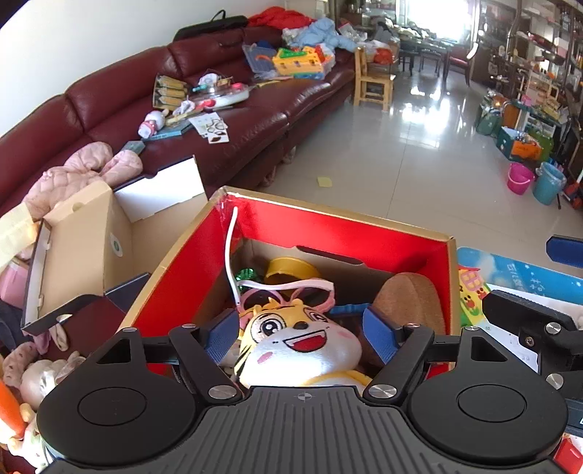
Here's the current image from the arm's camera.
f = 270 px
Prompt: What depth would a depth sensor at the camera report for the surface at (218, 135)? I need it in centimetres. Roughly is fine.
Response: 101 cm

Prompt: Work out whether the surface at (264, 315) or the surface at (265, 33) is the more distant one.
Response: The surface at (265, 33)

Prompt: Tell me the distance from the camera to the surface at (389, 262). I need it in centimetres. Roughly is fine.
Response: 30 cm

Prompt: Range to the surface at (341, 162)? I need it in centimetres. Roughly is fine.
Response: 166 cm

Prompt: Range to the surface at (163, 225)? I need it in centimetres. Roughly is fine.
Response: 60 cm

Prompt: depth of the surface at (292, 309)
I need it in centimetres. Roughly is fine.
Response: 26 cm

Prompt: What is the distance between the surface at (218, 135) and the surface at (341, 162), measured point to point? I need it in centimetres. Roughly is fine.
Response: 89 cm

